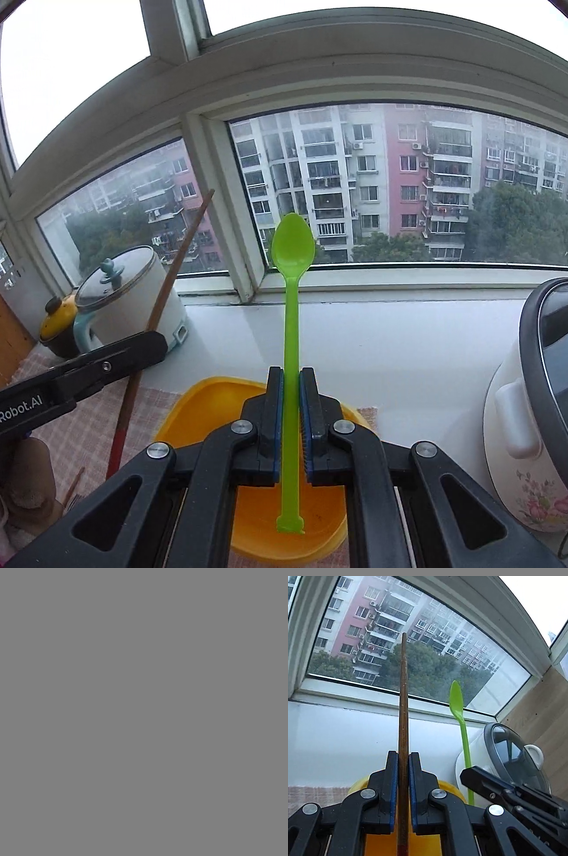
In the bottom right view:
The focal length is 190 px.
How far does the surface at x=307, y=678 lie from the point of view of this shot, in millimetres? 362mm
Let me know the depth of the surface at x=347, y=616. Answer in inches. 12.5in
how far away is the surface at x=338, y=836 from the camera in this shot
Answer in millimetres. 50mm
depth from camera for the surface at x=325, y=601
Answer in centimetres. 24.8cm
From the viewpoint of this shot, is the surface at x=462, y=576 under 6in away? no
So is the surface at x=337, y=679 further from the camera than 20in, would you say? no
